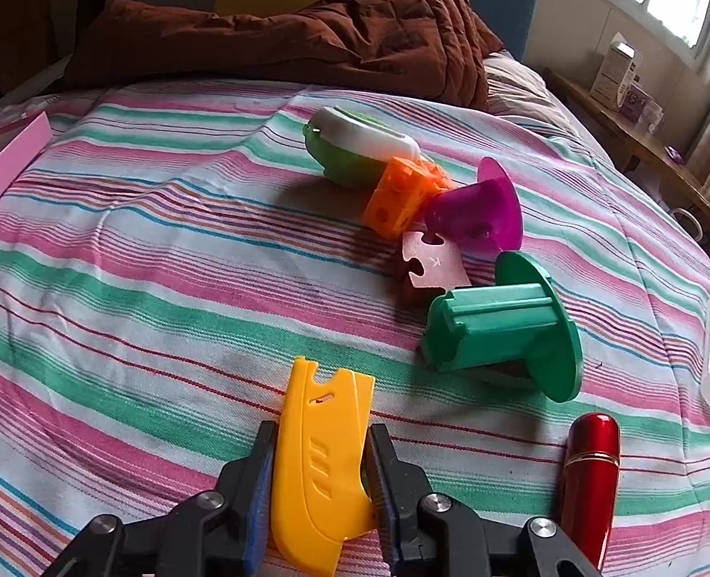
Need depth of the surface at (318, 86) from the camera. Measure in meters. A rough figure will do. Roughly 0.32 meters.
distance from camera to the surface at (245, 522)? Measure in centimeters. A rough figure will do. Roughly 6 centimeters.
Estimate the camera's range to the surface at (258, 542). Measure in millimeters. Roughly 65 millimeters.
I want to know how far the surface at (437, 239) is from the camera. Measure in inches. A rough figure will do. Roughly 7 inches.
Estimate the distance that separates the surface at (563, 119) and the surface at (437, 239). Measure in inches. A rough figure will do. Roughly 16 inches.
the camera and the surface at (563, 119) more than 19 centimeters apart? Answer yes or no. Yes.
